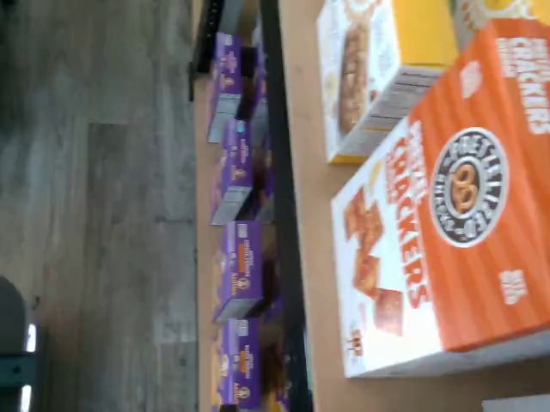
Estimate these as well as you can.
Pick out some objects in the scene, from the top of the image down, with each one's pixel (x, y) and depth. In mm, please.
yellow white snack box: [378, 58]; 352 mm
purple snack box: [225, 90]; 984 mm
purple snack box: [232, 188]; 931 mm
orange cracker box: [442, 236]; 260 mm
purple snack box: [240, 288]; 848 mm
purple snack box: [241, 374]; 793 mm

